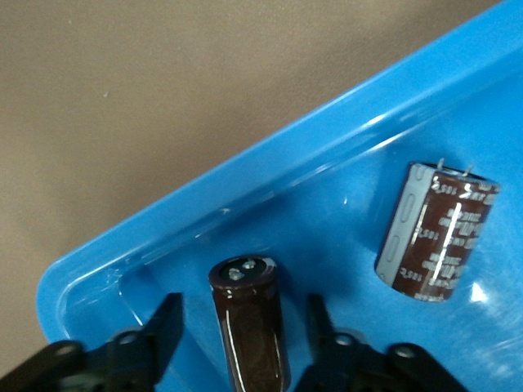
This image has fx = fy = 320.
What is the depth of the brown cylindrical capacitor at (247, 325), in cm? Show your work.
Actual size ≈ 2.6 cm
Edges: (221, 329), (282, 321)
Size in pixels = √((282 − 221)² + (329 − 321)²) = 62 px
Depth = focal length × actual size ÷ size in pixels = 320 × 2.6 ÷ 62 = 13.4 cm
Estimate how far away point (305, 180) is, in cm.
13.5
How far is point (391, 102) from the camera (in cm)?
9.6
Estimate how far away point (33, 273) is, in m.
0.181
